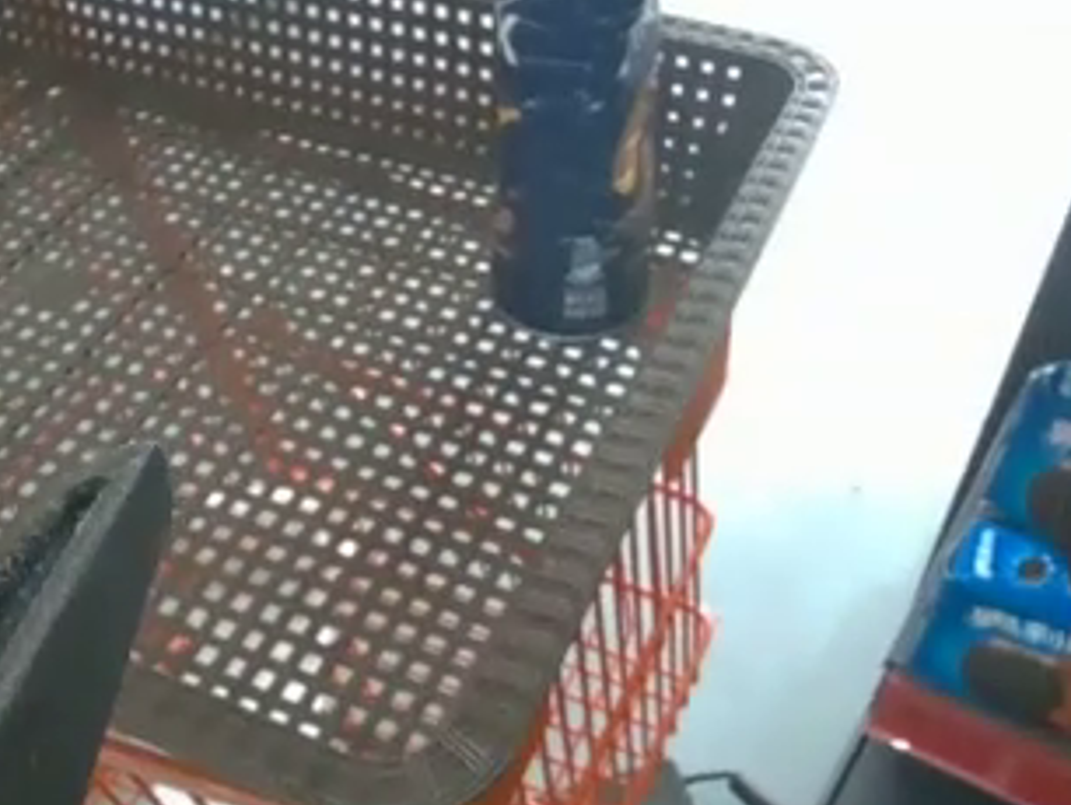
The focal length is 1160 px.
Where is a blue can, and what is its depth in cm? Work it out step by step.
Pixel: (565, 246)
Edge pixels: (497, 121), (651, 125)
Size in pixels = sqrt((651 - 497)^2 + (125 - 121)^2) = 154 px
True size: about 5.1 cm
Distance = focal length * true size / size in pixels = 1160 * 5.1 / 154 = 38.4 cm
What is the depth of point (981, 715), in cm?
66.6
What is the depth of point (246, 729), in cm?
29.4
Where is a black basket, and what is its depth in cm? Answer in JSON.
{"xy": [19, 194], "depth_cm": 52.9}
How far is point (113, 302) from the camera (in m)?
0.481
